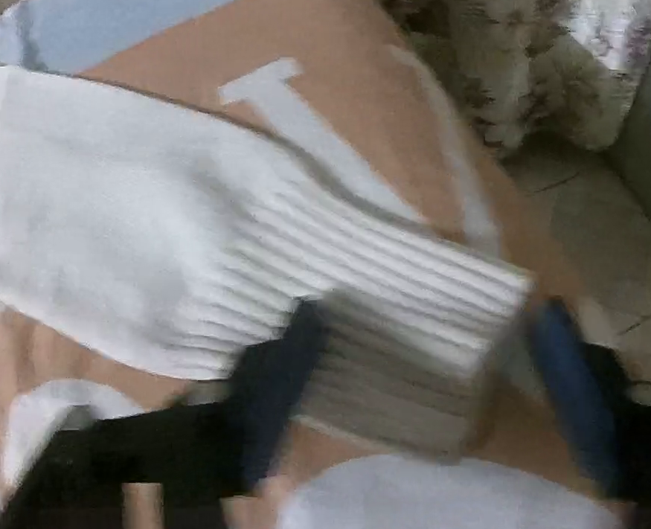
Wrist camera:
1. camera to the surface at (383, 127) distance pls
Answer in cm. No need to be exact. Don't use digits.
Sixteen centimetres
2. How far is the surface at (597, 466) away from the ribbed cuff at (417, 320), in cm? No need to be exact. Don't use digits.
Six centimetres
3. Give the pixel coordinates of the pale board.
Not in the image
